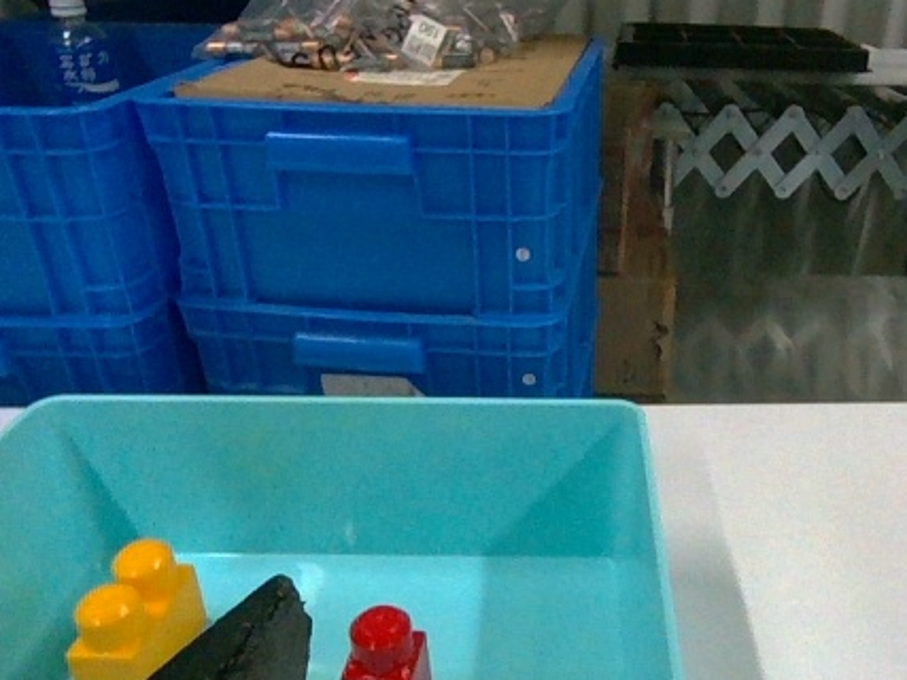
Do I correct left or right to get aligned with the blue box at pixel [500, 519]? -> Left
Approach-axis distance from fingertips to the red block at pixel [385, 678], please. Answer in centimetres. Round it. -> 17 centimetres
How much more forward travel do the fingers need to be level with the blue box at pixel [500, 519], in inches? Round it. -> 12 inches
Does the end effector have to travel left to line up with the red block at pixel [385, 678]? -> Yep
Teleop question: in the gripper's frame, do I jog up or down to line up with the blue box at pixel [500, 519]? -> Down
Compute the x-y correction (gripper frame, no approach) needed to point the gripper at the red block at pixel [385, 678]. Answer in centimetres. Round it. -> 9 centimetres left and 21 centimetres down
